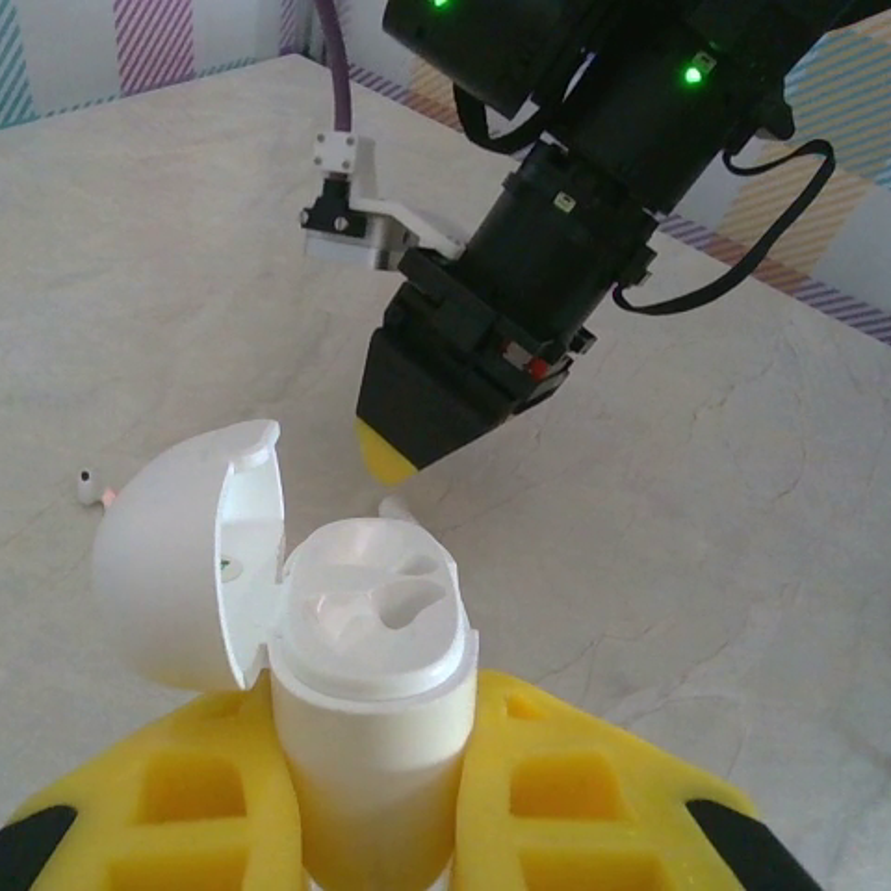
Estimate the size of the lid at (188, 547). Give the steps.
Physical size ≈ 2.5 cm
Edge pixels: (188, 440), (188, 687)
Apparent size = 687 - 440 = 247 px
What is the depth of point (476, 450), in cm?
39.6
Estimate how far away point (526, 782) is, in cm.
6.9
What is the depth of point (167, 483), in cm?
7.0
